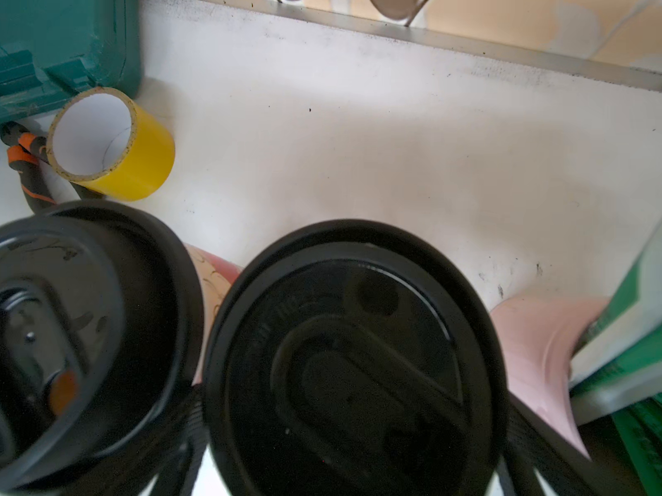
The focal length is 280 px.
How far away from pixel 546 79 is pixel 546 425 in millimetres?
329

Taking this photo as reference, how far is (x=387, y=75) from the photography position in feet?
0.966

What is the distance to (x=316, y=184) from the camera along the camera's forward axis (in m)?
0.281

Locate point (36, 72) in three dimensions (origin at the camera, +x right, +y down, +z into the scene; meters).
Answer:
(-0.289, -0.160, 0.284)

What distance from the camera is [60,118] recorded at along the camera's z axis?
0.271 m

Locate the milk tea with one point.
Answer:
[215, 273]

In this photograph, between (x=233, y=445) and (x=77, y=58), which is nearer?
(x=233, y=445)

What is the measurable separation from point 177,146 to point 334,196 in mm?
183

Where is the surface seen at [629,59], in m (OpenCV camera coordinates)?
(0.306, -0.181, 0.267)

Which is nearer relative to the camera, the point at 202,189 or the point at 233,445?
the point at 233,445

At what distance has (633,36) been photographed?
0.255 m

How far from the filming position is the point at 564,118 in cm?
26.2

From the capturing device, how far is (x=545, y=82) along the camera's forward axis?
0.271 meters

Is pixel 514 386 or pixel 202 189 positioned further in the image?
pixel 202 189

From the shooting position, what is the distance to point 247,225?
282 mm

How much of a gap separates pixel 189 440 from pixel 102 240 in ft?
0.207

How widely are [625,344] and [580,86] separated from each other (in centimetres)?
30.2

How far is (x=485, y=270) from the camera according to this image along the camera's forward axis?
24.4cm
